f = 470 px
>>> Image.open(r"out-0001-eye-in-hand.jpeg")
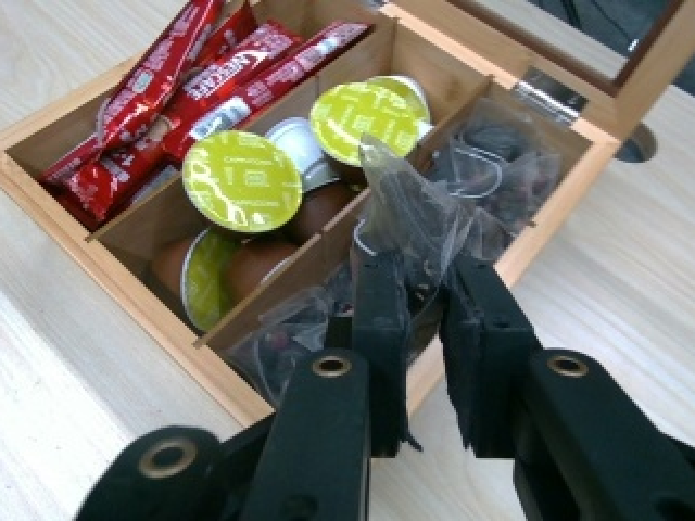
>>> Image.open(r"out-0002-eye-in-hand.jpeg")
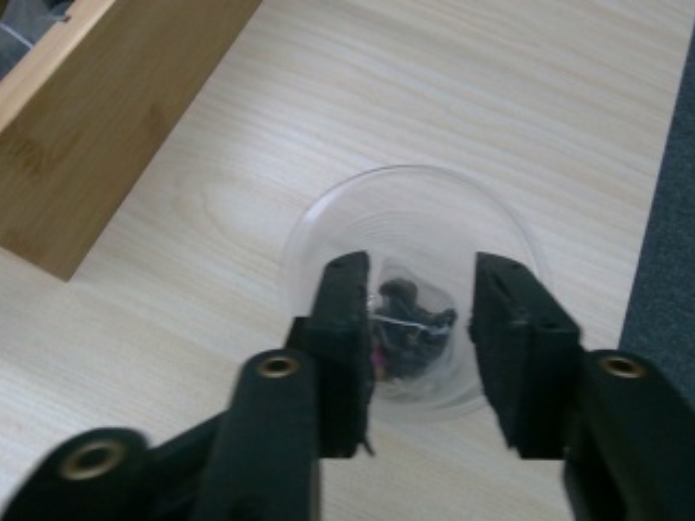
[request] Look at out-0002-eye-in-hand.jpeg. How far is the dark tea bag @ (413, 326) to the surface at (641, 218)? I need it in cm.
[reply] approx. 13.8 cm
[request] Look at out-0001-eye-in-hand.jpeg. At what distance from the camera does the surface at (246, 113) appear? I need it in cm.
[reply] approx. 25.1 cm
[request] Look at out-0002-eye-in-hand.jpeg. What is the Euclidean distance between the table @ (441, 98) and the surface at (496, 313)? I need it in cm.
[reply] approx. 20.1 cm
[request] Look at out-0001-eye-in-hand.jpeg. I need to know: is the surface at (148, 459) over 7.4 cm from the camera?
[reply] no
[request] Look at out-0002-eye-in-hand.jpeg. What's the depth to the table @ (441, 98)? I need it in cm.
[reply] approx. 25.9 cm
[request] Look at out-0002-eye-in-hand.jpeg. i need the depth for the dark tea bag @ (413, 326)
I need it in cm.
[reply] approx. 20.3 cm
